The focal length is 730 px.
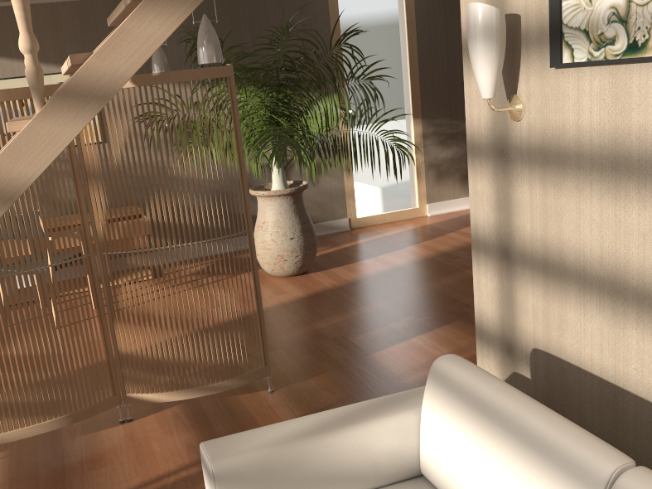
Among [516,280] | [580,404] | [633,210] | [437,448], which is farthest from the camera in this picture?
[516,280]

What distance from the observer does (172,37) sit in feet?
21.4

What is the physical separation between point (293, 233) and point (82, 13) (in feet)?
8.71

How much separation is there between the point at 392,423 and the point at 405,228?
206 inches

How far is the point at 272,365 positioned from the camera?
13.6ft

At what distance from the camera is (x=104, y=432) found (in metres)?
3.49

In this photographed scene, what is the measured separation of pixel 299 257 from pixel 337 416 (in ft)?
12.0

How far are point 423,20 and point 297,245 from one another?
298 centimetres

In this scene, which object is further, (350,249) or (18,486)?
(350,249)

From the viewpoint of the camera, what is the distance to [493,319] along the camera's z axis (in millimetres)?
2610

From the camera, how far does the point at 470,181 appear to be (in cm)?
260

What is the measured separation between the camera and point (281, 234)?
18.8ft

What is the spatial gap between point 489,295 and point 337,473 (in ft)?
2.94

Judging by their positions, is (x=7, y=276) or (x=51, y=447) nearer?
(x=7, y=276)

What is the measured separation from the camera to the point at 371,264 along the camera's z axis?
6.06 metres

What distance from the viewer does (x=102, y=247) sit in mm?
3387

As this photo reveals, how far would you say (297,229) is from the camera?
5765 millimetres

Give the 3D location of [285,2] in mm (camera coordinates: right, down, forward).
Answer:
(-378, -2222, 6846)

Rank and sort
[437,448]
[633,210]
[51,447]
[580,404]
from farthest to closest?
[51,447]
[580,404]
[437,448]
[633,210]

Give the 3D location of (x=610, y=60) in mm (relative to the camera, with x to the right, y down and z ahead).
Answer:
(700, -453, 1865)

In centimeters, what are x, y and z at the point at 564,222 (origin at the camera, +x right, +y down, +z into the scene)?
(69, -6, 216)

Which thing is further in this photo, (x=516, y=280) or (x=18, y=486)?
(x=18, y=486)

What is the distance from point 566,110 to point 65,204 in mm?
5280
